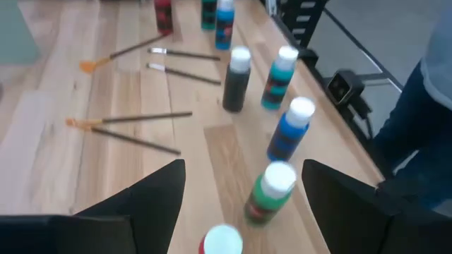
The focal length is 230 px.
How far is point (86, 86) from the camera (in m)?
0.372
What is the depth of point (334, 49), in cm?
200.7
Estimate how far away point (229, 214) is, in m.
0.270
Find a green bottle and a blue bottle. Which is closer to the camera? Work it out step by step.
Green bottle: at (275, 183), depth ≈ 19.0 cm
Blue bottle: at (227, 29), depth ≈ 43.5 cm
Depths: 19.0 < 43.5
Answer: green bottle
